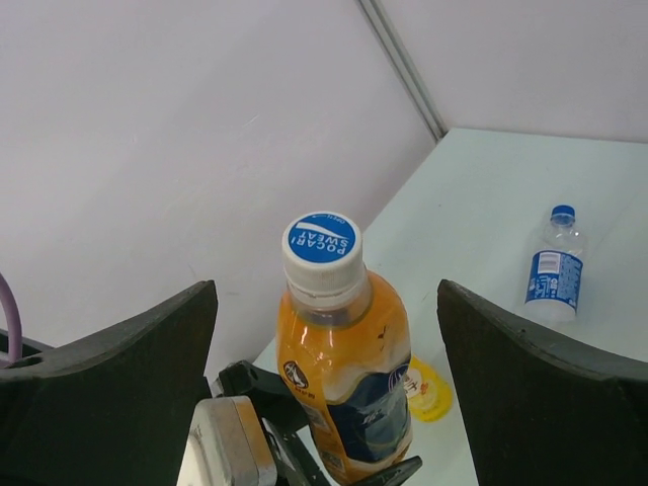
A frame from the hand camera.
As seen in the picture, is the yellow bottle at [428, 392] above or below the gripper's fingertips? below
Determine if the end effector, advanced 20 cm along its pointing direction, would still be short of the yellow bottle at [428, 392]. no
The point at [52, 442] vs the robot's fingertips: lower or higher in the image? lower
